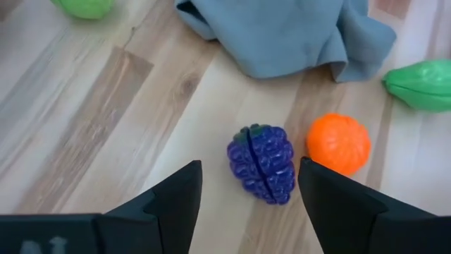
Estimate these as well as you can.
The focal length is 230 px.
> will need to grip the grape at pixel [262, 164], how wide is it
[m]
0.046
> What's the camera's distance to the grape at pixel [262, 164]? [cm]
15.6
